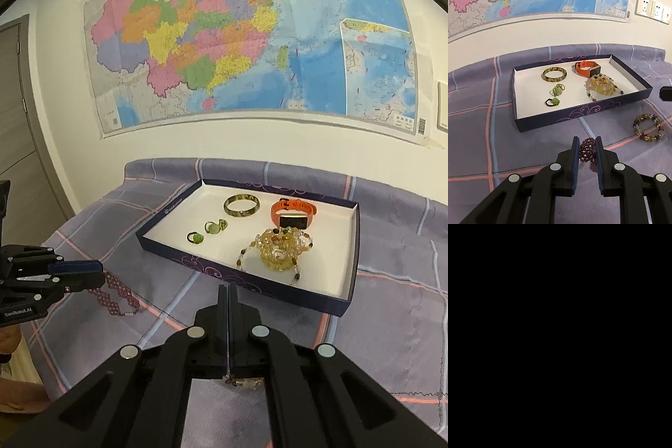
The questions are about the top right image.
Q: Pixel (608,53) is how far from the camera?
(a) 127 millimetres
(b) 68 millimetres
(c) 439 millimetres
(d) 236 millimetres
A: (c)
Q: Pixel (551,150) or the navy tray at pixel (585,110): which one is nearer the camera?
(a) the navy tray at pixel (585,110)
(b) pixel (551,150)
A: (b)
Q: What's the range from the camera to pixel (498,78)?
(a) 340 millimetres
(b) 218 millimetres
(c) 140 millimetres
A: (a)
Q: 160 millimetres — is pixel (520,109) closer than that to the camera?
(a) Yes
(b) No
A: (b)
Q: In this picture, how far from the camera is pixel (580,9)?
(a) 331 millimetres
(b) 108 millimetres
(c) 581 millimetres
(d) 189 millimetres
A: (a)
